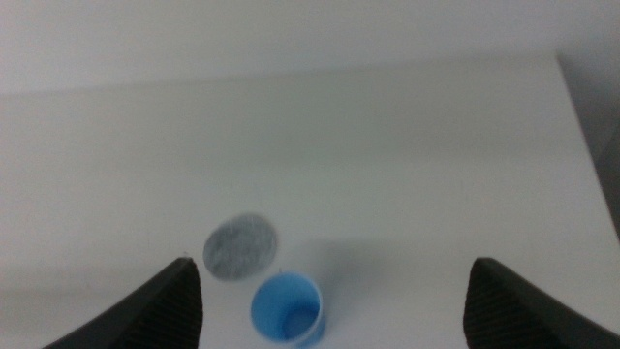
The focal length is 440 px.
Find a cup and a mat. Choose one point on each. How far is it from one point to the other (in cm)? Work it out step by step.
Cup: at (287, 310), depth ≈ 46.5 cm
Mat: at (240, 246), depth ≈ 54.0 cm
Gap across the image ≈ 8.2 cm
Depth gap = 54.0 - 46.5 = 7.5 cm
Distance = √(gap across the image² + depth gap²) = √(8.2² + 7.5²) = 11.1 cm
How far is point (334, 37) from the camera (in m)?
0.634
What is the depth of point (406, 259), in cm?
48.8
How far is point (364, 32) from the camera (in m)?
0.623
